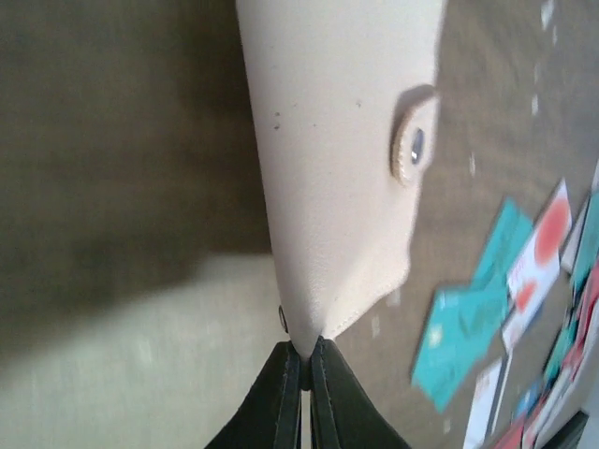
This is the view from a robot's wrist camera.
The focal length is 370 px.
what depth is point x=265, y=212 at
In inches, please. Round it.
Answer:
approximately 4 inches
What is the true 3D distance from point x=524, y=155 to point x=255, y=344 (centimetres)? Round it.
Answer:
approximately 19 centimetres
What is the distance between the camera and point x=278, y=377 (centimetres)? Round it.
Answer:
approximately 7 centimetres
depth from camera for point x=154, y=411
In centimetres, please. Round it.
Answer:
approximately 11 centimetres
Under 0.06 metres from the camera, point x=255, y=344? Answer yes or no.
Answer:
no
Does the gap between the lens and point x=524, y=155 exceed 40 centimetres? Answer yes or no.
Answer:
no
